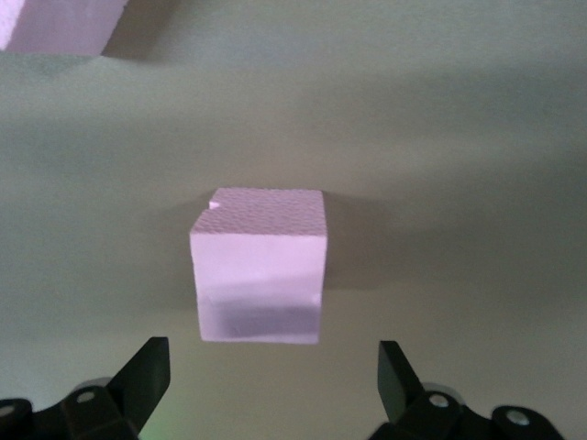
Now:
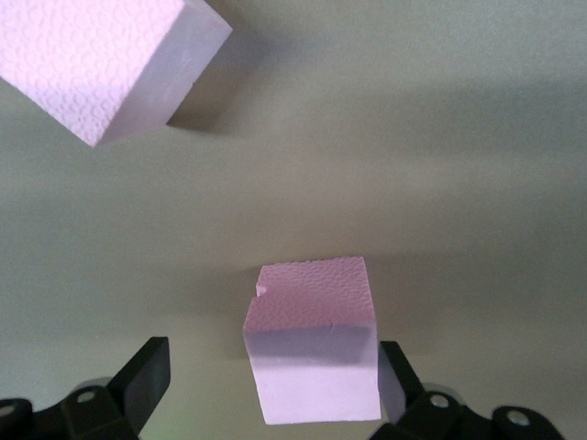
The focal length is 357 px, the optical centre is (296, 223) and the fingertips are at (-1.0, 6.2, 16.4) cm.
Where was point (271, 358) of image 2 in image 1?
[216, 266]
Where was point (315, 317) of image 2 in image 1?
[268, 230]
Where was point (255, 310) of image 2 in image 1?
[206, 218]
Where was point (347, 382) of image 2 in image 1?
[290, 299]
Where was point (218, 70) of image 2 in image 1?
out of view
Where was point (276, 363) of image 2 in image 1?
[220, 272]
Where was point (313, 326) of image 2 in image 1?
[263, 237]
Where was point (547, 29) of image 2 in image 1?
out of view
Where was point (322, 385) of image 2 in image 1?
[264, 300]
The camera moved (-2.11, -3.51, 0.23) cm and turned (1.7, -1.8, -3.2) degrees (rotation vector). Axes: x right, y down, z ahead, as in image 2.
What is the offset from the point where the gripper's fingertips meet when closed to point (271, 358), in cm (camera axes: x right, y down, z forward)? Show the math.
Match in image 1: (216, 266)
Lens distortion: small
With the camera's turn undone = (216, 266) rotated by (-1.7, 1.8, 3.2) degrees = (225, 272)
Disparity in y = 272 - 358 = -86 px
Pixels from centre = 272 - 223 = 49 px
Depth = (focal length · move down - pixels from centre · move ahead) / disparity = (357 · (-3.51) - 49 · 0.23) / (-86) = (-1253.07 - 11.27) / (-86) = -1264.34 / (-86) = 14.7 cm
Right of the camera = (x - centre x) · depth / focal length = (271 - 296) · 14.7 / 357 = -1.0 cm
Down from the camera = (y - centre y) · depth / focal length = (358 - 223) · 14.7 / 357 = 5.6 cm
Offset = (right, down, depth) - fingertips = (-1.0, 5.6, 14.7) - (-1.0, 6.2, 16.4) = (0.0, -0.6, -1.7) cm
Would the fingertips close on that exact spot? yes
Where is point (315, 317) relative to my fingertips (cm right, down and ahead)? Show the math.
Match in image 1: (268, 230)
Lens distortion: small
With the camera's turn undone = (268, 230) rotated by (-1.7, 1.8, 3.2) degrees = (279, 239)
Disparity in y = 239 - 317 = -78 px
Pixels from centre = 239 - 223 = 16 px
Depth = (focal length · move down - pixels from centre · move ahead) / disparity = (357 · (-3.51) - 16 · 0.23) / (-78) = (-1253.07 - 3.68) / (-78) = -1256.75 / (-78) = 16.1 cm
Right of the camera = (x - centre x) · depth / focal length = (315 - 296) · 16.1 / 357 = 0.9 cm
Down from the camera = (y - centre y) · depth / focal length = (317 - 223) · 16.1 / 357 = 4.2 cm
Offset = (right, down, depth) - fingertips = (0.9, 4.2, 16.1) - (-1.0, 6.2, 16.4) = (1.9, -2.0, -0.3) cm
Would the fingertips close on that exact spot? no
